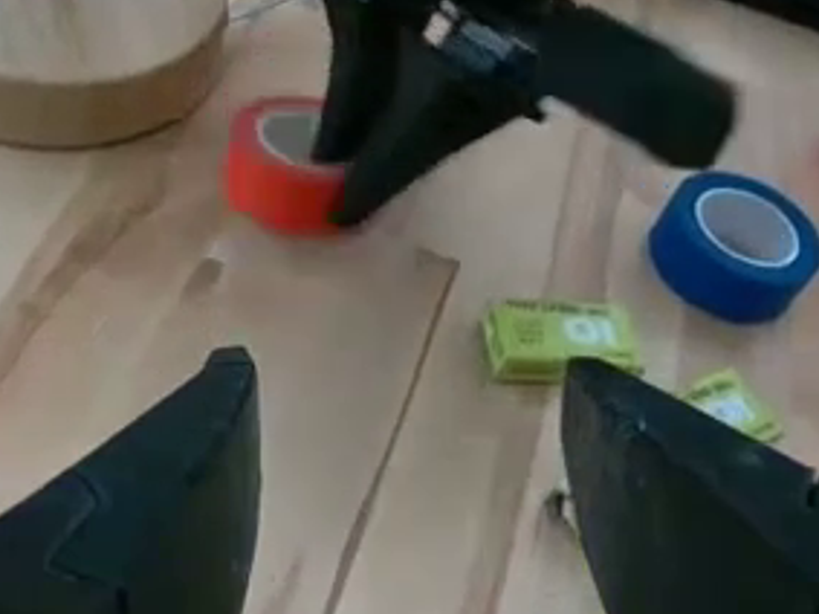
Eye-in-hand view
Q: Determine the physical width of the blue roll at [736, 241]. Roughly is fine.
A: 57 mm
Q: Give me the direct distance from the red roll at [279, 189] to the blue roll at [736, 241]. Roughly is fine.
A: 185 mm
Q: Give me the range from the camera to the blue roll at [736, 241]. Roughly is fine.
A: 370 mm
Q: camera to the red roll at [279, 189] distance pls
Roughly is fine.
A: 329 mm
